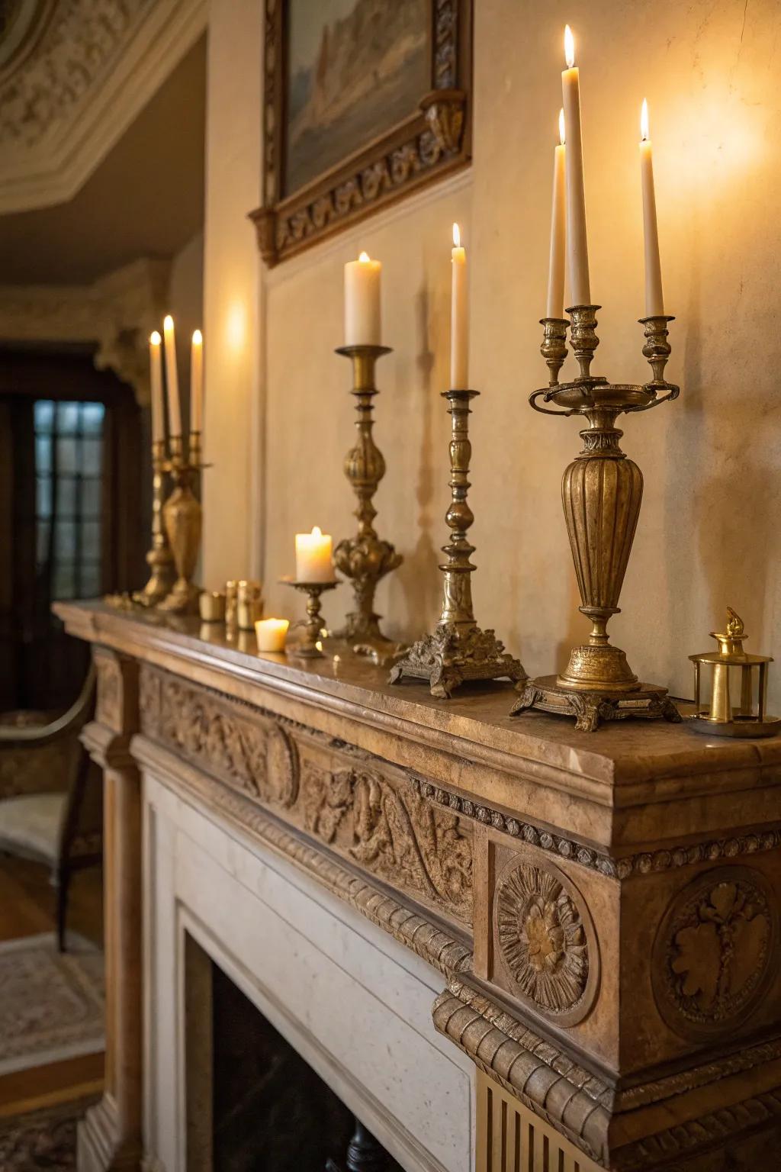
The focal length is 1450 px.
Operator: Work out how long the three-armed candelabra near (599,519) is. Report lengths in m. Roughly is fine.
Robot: Roughly 0.4 metres
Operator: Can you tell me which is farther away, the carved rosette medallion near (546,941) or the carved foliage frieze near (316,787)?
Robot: The carved foliage frieze
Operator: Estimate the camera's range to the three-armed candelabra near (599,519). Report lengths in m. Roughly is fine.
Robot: Roughly 1.4 metres
